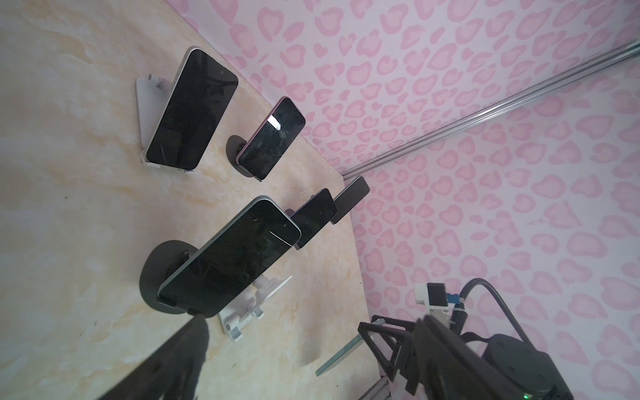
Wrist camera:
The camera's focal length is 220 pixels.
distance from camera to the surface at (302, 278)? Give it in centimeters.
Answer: Depth: 51.5 cm.
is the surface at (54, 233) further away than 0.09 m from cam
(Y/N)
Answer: Y
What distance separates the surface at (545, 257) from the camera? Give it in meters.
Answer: The surface at (545, 257) sits about 0.634 m away.
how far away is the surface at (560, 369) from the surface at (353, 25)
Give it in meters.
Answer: My estimate is 0.950 m.
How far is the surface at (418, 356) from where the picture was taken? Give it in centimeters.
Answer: About 9.4 cm from the camera.
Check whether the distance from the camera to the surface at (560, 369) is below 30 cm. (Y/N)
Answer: N
